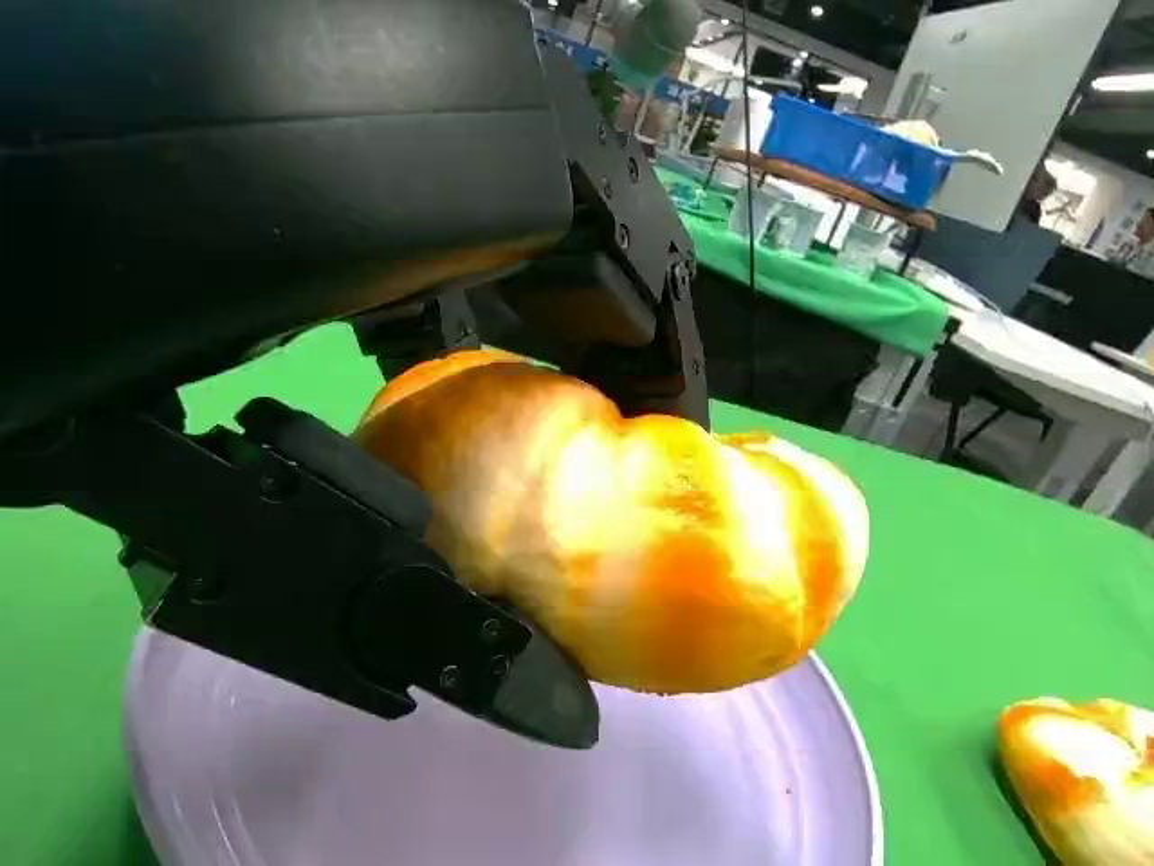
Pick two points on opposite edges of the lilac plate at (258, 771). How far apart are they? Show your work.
Real span: about 18.4 cm
Edge pixels: (128, 747), (864, 747)
Span in the image = 864 - 128 = 736 px
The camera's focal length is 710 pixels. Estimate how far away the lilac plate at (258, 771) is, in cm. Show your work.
Distance from the camera = focal length * real span / span in the image = 710 * 18.4 / 736 = 17.7 cm
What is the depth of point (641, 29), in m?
1.39
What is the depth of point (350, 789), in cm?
16.8
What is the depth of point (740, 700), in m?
0.24
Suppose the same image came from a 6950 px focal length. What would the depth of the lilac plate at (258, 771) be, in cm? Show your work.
Distance from the camera = focal length * real span / span in the image = 6950 * 18.4 / 736 = 173.7 cm
